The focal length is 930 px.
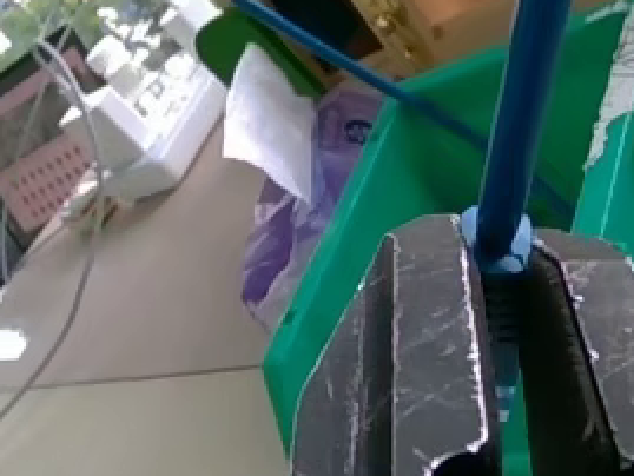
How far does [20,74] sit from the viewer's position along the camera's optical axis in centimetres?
110.5

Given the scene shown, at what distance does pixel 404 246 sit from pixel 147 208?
660 mm

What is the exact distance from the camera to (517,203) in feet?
0.28

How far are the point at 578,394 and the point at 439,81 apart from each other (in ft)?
0.93

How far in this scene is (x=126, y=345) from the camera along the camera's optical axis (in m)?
0.58

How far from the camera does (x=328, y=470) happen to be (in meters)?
0.06

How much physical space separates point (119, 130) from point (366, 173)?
389mm

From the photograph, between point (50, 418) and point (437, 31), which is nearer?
point (437, 31)

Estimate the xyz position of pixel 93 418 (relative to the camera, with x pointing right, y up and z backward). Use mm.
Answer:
(-125, -102, -542)

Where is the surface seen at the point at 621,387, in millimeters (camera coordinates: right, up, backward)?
(22, -11, -67)

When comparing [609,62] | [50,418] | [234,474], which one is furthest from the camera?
[50,418]

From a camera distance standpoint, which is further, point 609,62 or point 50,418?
point 50,418

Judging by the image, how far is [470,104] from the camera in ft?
1.12

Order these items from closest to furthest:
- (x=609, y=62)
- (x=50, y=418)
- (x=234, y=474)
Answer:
(x=609, y=62), (x=234, y=474), (x=50, y=418)

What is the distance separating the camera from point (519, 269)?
0.287 feet

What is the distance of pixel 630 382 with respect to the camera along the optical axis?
0.219 feet

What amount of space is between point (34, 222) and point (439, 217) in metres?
1.18

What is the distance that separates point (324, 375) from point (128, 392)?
1.574ft

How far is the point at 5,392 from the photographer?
661 mm

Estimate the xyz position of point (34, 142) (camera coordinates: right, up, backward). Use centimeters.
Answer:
(-33.0, 11.3, -113.8)

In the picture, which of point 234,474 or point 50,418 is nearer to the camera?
point 234,474

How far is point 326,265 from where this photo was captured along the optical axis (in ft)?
1.04

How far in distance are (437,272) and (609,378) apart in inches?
0.73
